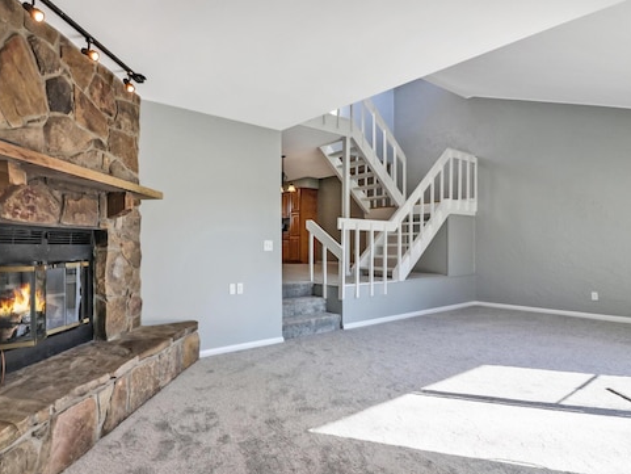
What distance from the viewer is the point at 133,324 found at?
304 centimetres

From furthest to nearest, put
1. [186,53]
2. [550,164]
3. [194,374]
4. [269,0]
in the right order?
1. [550,164]
2. [194,374]
3. [186,53]
4. [269,0]

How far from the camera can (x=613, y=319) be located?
19.1ft

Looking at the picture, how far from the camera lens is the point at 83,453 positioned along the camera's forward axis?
183cm

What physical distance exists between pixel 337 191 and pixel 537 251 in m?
4.06

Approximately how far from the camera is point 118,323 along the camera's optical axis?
2.80 metres

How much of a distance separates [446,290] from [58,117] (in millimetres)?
5994

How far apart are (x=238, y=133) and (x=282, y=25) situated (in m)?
1.77

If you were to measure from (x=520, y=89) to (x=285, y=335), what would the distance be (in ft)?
14.2

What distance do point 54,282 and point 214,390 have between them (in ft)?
4.47

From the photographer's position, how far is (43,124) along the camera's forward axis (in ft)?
6.84

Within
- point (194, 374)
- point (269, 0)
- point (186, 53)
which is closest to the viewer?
point (269, 0)

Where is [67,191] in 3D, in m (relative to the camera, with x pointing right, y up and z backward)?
(-1.63, 0.30, -2.34)

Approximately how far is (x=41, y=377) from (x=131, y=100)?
2.24m

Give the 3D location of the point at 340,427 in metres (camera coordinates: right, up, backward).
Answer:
(0.14, -1.17, -2.30)

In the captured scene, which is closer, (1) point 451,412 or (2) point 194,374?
(1) point 451,412

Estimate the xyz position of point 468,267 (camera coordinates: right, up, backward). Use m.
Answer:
(2.75, -0.56, -7.15)

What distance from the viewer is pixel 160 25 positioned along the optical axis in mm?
2203

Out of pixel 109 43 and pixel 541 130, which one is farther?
pixel 541 130

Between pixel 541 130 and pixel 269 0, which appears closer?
pixel 269 0

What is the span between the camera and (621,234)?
5813mm

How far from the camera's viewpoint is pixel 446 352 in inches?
158

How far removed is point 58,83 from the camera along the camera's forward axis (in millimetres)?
2217
